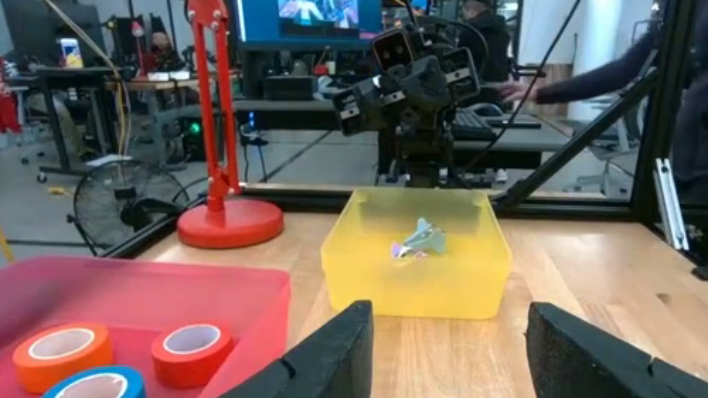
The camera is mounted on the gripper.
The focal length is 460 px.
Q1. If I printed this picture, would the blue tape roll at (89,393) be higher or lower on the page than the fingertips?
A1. Lower.

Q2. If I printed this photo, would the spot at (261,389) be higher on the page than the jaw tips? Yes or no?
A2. No.

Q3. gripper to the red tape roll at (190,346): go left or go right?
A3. Left.

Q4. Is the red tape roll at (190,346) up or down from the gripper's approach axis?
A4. Down.

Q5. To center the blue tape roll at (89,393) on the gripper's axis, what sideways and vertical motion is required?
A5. Left by 22.9cm / down by 15.5cm.

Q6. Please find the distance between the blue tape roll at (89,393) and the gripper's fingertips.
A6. Approximately 32.0cm.

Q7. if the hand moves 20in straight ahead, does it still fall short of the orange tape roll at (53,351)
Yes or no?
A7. No.

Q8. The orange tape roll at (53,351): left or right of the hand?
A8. Left.

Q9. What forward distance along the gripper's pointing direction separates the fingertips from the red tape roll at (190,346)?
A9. Approximately 22.5cm.

